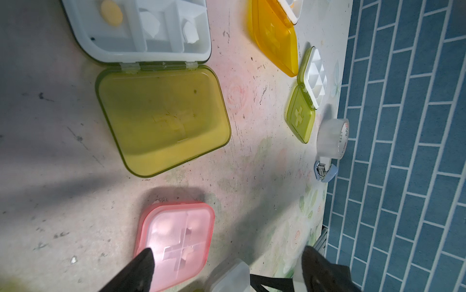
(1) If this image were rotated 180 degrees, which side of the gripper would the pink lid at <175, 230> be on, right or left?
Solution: Right
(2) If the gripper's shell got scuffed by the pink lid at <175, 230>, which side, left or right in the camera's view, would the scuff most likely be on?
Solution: Left
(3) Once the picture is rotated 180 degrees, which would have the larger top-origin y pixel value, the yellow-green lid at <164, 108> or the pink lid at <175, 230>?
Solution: The yellow-green lid
